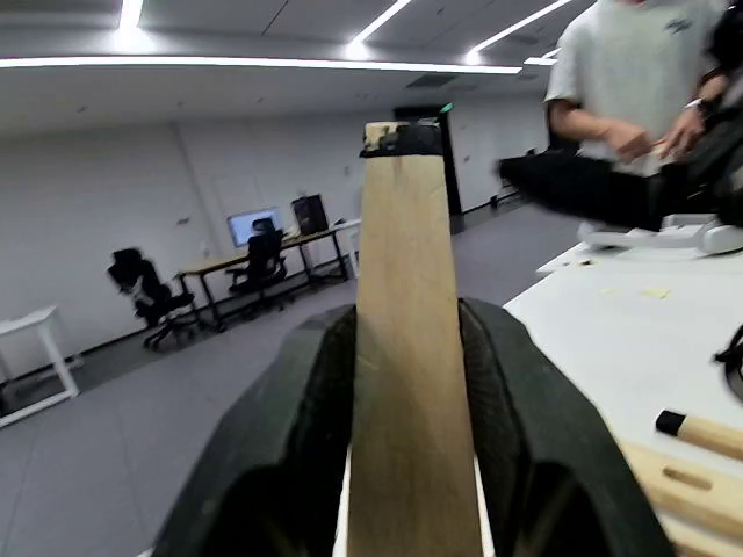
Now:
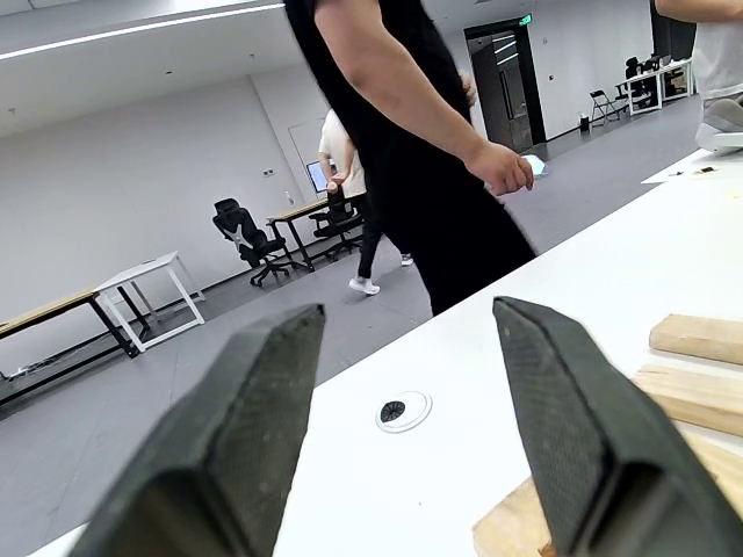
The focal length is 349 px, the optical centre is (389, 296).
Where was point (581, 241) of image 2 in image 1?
hidden
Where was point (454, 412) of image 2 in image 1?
hidden
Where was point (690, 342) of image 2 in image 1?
hidden
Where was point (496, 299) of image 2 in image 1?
moved
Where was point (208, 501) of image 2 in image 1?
on the gripper
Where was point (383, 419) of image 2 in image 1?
hidden
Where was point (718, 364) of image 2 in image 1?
hidden
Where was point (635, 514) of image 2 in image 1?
on the gripper
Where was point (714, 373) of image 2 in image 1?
hidden
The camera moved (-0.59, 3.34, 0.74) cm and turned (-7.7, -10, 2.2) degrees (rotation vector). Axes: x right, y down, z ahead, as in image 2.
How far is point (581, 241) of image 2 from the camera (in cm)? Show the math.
Match in image 1: hidden, so can't triangulate
Depth by eye ≈ 67.0 cm
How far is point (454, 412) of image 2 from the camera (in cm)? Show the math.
Match in image 1: hidden, so can't triangulate
Depth by eye ≈ 35.9 cm
